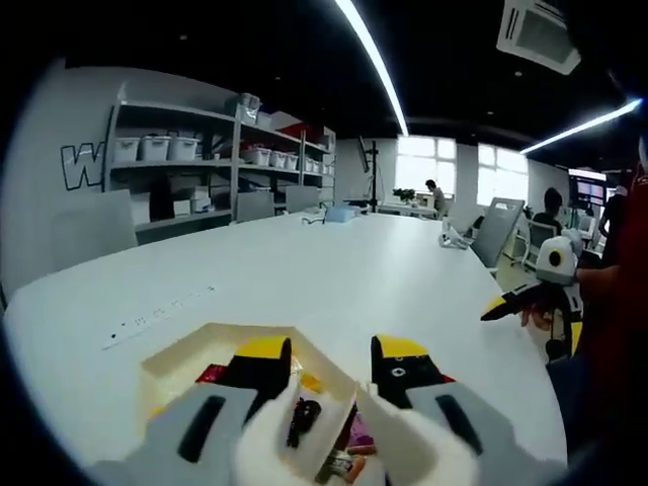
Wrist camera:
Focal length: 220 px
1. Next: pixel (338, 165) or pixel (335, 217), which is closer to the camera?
pixel (335, 217)
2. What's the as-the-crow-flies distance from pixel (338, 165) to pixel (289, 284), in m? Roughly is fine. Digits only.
5.3
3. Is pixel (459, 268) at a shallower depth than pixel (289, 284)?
No.
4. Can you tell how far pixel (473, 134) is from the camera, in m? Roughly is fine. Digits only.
4.0
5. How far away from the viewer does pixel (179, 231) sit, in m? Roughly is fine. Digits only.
2.2
